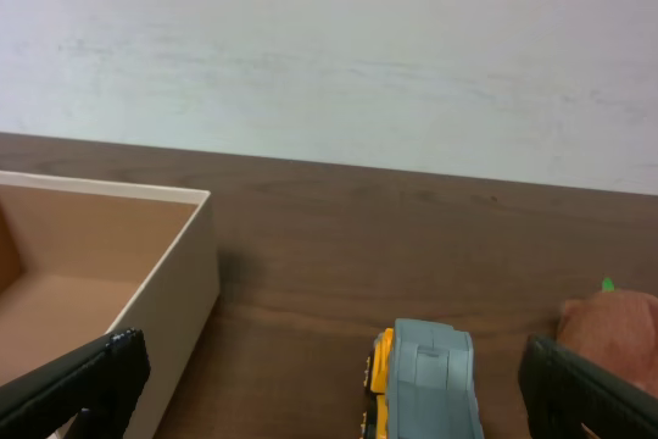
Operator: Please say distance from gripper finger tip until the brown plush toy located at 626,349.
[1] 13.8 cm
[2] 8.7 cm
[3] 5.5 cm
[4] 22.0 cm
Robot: [4]
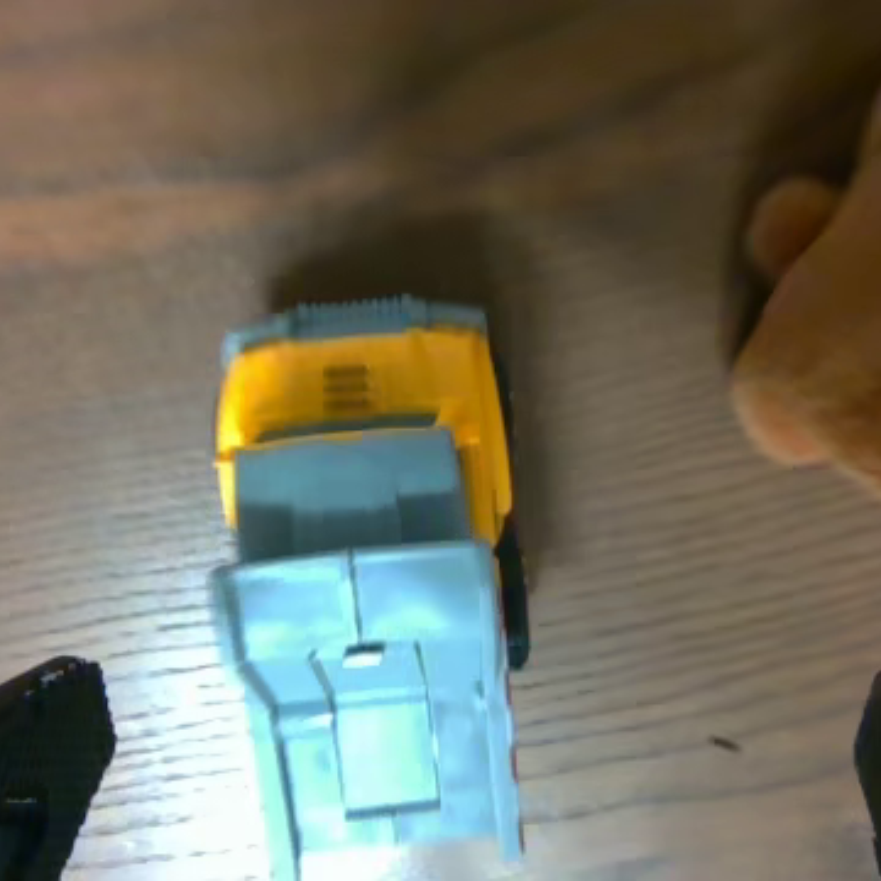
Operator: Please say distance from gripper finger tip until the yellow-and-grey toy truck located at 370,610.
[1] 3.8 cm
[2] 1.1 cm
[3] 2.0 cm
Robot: [1]
